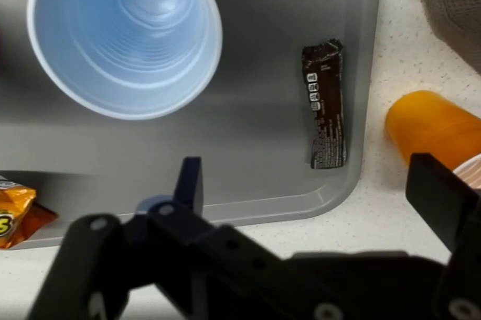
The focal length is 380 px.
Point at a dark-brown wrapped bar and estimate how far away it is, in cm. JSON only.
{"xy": [327, 106], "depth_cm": 32.8}
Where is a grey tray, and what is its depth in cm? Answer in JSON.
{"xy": [104, 152], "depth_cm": 36.7}
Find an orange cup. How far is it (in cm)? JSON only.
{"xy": [445, 126], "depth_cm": 29.8}
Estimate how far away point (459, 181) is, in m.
0.133
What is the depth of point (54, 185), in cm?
38.4
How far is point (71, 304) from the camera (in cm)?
8.1
